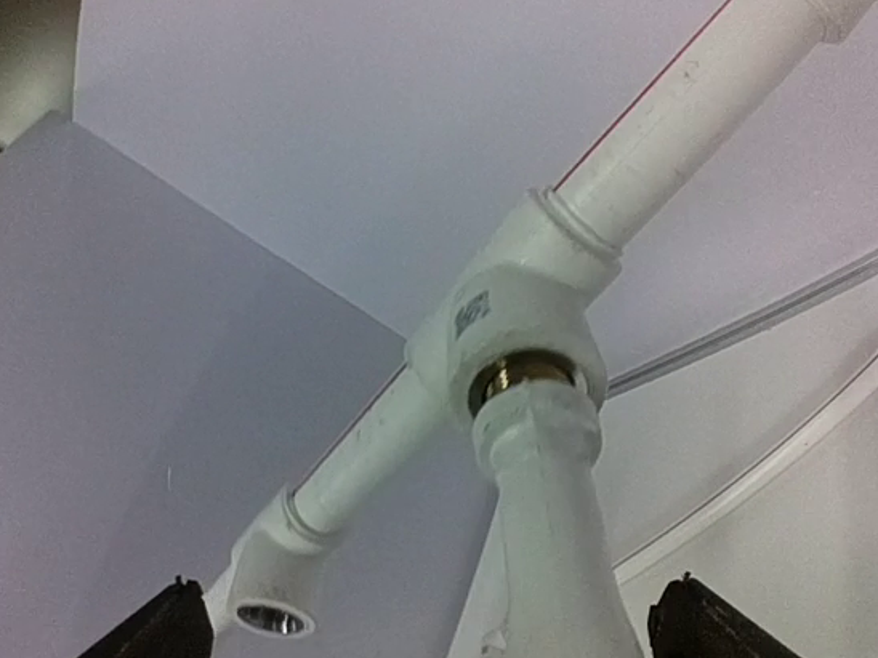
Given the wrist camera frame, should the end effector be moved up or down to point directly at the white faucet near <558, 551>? Up.
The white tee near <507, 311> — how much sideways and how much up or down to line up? Right 0.6 inches, up 1.6 inches.
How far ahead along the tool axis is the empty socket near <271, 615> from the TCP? About 2.8 inches.
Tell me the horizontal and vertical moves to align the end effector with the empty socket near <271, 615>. Left 2.7 inches, down 4.1 inches.
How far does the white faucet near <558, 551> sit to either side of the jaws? Right 0.7 inches.
